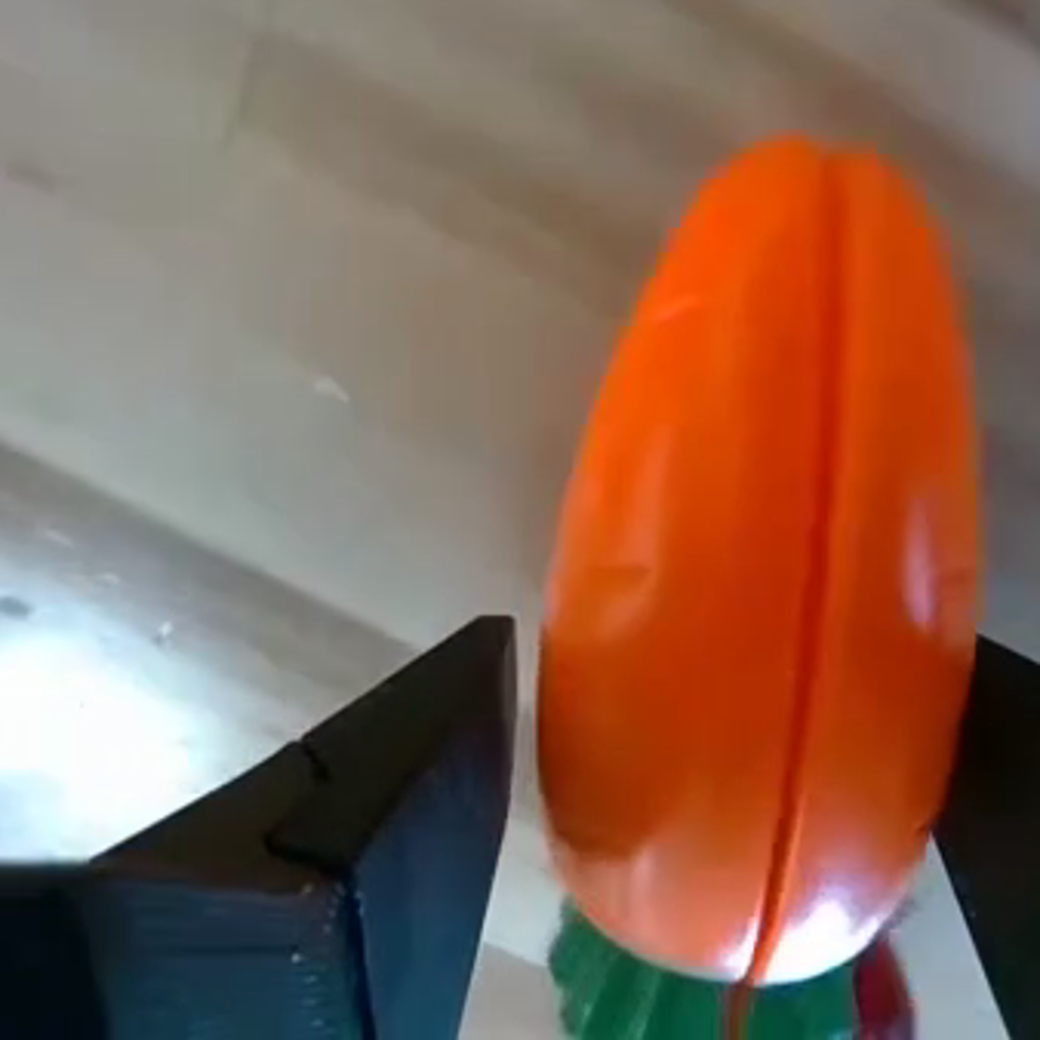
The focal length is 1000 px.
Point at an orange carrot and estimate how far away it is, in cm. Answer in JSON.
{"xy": [770, 549], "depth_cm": 7.5}
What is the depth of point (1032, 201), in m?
0.087
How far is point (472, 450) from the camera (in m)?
0.107
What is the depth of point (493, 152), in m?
0.091
